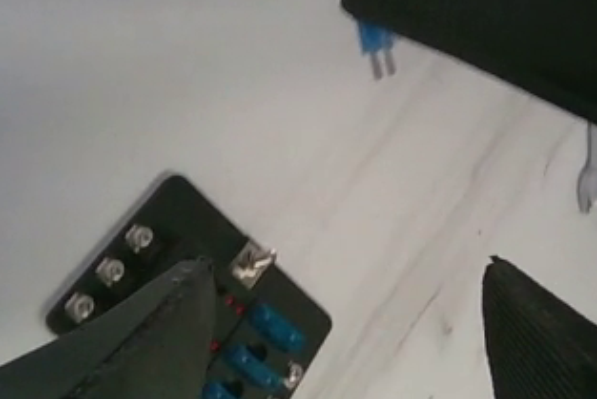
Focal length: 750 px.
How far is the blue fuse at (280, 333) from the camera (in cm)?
26.2
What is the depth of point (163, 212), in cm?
26.0
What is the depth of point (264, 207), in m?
0.29
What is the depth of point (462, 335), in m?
0.34
